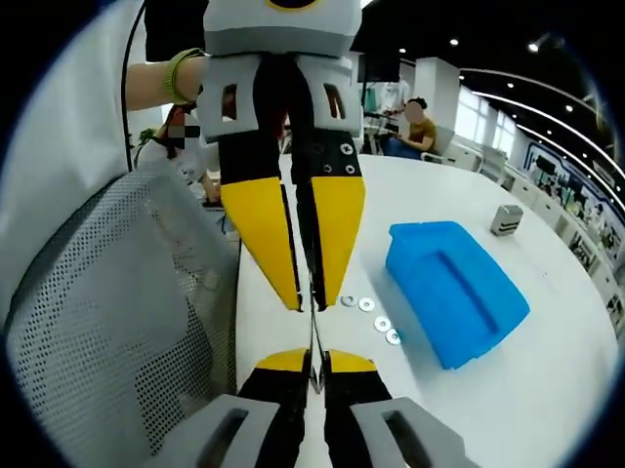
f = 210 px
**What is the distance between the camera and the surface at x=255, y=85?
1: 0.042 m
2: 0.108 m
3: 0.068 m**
3: 0.068 m

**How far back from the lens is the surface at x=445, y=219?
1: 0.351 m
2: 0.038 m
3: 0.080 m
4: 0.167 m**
1: 0.351 m

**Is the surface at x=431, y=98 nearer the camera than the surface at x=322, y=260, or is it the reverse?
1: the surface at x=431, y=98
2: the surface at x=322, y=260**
2: the surface at x=322, y=260

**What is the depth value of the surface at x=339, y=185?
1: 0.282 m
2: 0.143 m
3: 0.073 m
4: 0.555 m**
3: 0.073 m

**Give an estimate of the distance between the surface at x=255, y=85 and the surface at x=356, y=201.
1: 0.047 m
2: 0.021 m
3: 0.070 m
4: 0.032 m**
3: 0.070 m

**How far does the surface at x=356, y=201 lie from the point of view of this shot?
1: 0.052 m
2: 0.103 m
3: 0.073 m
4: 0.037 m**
3: 0.073 m

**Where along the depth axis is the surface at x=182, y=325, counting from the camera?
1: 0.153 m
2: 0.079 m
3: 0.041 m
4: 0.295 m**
1: 0.153 m

